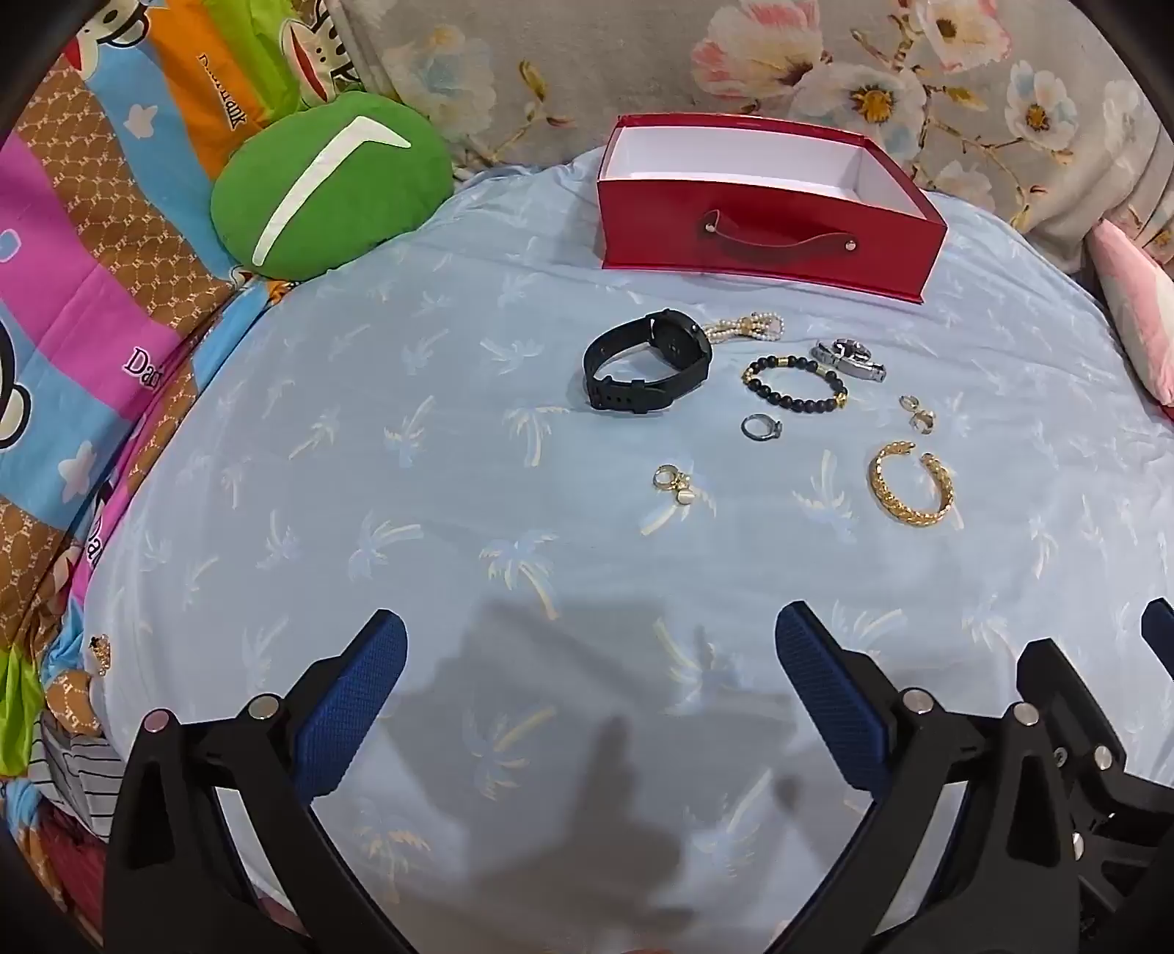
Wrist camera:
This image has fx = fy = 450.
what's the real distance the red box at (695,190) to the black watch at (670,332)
0.149 m

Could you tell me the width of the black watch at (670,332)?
0.081 m

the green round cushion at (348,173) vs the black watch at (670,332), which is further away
the green round cushion

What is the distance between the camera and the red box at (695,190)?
0.307 m

